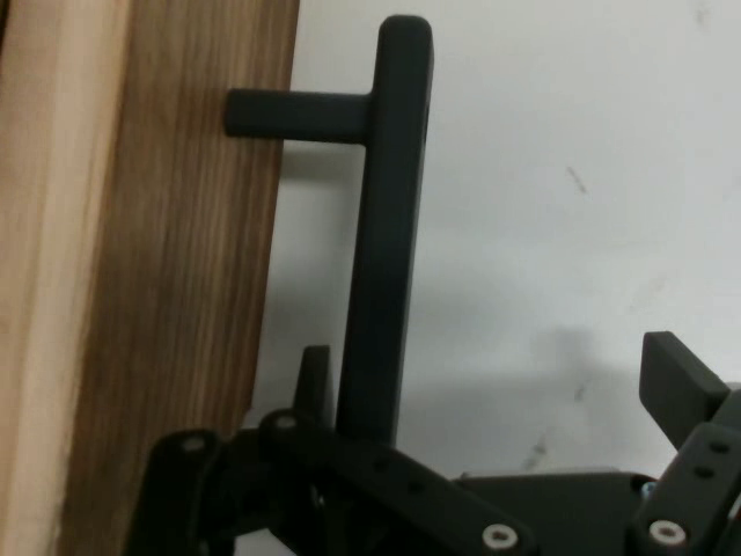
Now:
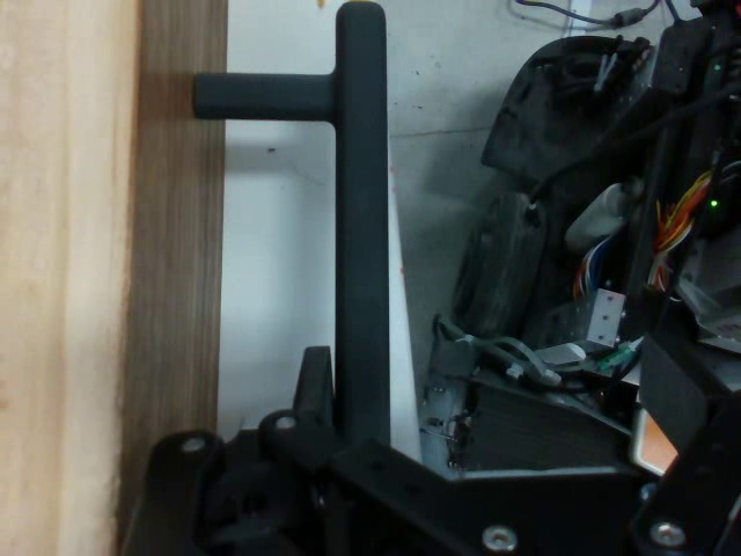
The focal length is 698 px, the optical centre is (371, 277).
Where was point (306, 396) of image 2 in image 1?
on the gripper
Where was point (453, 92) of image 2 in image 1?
out of view
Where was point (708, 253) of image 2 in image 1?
out of view
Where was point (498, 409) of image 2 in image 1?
out of view
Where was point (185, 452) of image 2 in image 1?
on the gripper
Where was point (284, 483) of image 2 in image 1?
moved
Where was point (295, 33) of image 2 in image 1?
out of view
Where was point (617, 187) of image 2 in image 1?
out of view
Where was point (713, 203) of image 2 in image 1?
out of view
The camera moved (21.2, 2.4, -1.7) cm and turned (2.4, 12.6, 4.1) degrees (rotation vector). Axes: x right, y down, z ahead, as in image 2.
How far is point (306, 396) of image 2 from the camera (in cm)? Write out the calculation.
Match in image 1: it moves with the camera, so can't triangulate
Depth ≈ 15.1 cm
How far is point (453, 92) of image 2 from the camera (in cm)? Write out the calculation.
Match in image 1: out of view, so can't triangulate
Depth ≈ 80.9 cm
